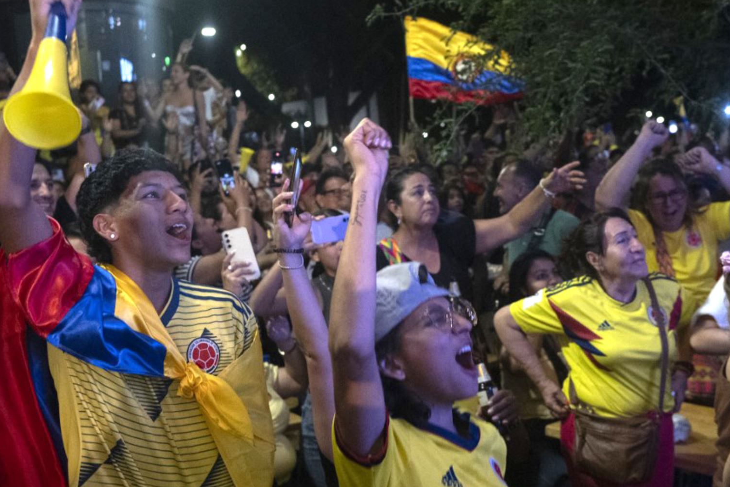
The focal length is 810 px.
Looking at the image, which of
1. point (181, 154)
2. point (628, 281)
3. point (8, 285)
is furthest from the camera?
point (181, 154)

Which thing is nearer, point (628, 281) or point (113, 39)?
point (628, 281)

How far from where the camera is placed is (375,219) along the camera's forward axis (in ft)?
6.55

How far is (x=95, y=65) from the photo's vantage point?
10.7 meters

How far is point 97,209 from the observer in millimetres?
2414

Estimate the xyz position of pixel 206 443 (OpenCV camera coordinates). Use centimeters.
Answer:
(-44, 56, 224)

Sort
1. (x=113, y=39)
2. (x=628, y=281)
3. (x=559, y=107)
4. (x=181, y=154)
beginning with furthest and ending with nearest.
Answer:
(x=113, y=39) > (x=181, y=154) > (x=559, y=107) > (x=628, y=281)

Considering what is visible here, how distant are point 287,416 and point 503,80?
270 centimetres

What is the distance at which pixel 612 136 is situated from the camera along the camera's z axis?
1180cm

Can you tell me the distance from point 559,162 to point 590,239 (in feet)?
7.80

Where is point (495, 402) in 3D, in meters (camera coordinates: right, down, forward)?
(0.50, 0.61, 3.13)

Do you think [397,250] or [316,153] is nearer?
[397,250]

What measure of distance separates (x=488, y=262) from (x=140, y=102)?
13.1 feet

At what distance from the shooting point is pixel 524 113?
528 centimetres

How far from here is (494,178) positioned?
26.4 ft

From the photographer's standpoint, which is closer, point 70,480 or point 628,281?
point 70,480

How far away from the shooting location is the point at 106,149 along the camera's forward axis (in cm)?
757

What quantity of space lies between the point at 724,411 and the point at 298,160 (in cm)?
175

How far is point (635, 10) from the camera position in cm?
475

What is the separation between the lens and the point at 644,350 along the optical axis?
3716 millimetres

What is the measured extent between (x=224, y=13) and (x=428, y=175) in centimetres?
1477

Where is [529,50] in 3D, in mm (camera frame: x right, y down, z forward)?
(1023, -1199, 5119)

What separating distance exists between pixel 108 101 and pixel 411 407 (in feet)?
30.5
